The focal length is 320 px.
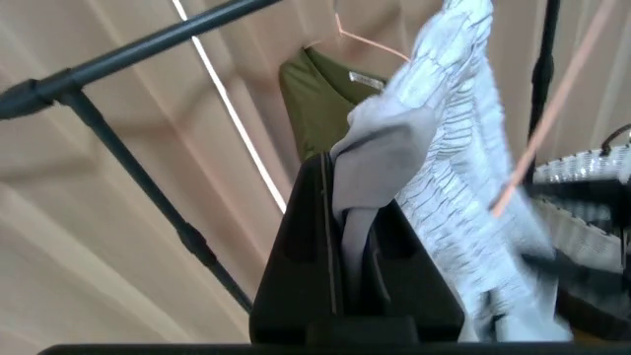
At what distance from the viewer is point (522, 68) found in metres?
0.766

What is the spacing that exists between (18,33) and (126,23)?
4.82 inches

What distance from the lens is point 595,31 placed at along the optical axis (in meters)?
0.767

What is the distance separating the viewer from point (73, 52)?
428mm

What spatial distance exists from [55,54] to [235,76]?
24.2 centimetres

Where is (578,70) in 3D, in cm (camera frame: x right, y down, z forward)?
(69.9, -28.2, 83.0)

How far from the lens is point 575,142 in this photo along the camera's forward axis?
3.447 ft

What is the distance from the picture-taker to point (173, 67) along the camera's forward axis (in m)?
0.487

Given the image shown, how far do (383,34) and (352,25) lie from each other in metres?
0.063

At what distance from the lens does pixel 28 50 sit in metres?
0.400

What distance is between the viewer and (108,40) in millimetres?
430

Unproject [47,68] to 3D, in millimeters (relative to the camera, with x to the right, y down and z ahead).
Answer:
(-356, -146, 421)

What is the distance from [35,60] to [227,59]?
0.815 ft

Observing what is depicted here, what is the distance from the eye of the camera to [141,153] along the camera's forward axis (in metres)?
0.543

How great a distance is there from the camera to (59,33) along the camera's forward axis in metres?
0.410

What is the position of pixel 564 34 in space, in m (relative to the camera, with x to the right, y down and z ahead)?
(0.590, -0.337, 0.738)
